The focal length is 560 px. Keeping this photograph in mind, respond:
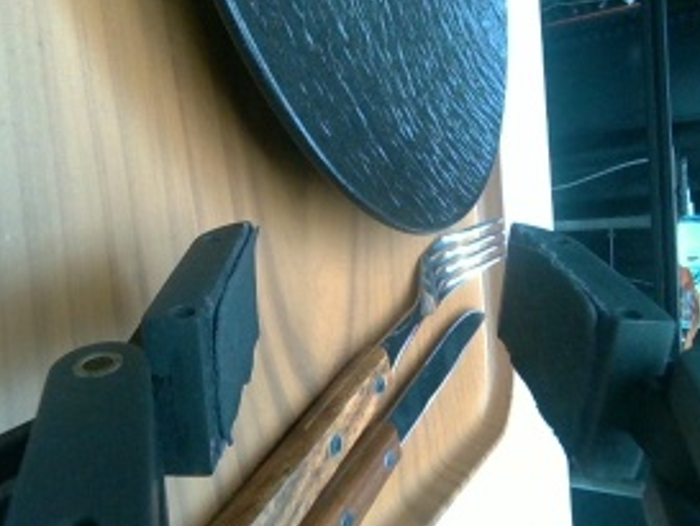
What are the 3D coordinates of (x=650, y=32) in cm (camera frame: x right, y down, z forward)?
(56.4, -43.5, 105.1)

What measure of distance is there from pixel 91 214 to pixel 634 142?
5.664ft

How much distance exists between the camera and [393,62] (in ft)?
0.595

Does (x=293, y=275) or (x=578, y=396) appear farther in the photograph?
(x=293, y=275)

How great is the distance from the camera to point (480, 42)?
238 mm

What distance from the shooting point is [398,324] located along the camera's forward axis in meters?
0.193

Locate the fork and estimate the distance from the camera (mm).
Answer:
(375,375), 165 mm

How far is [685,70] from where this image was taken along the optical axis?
5.409 feet

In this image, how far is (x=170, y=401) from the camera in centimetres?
7.2

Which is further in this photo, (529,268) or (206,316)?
(529,268)

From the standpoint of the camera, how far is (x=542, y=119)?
42.0cm

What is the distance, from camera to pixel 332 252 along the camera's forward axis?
0.549ft

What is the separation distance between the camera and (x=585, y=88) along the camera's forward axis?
1662 millimetres

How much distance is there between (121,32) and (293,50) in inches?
1.48

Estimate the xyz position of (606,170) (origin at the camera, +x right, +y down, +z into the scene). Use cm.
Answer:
(73.0, -26.4, 160.0)

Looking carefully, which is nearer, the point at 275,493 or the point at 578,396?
the point at 578,396

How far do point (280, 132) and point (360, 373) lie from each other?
7.2cm

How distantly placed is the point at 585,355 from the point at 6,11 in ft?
0.339
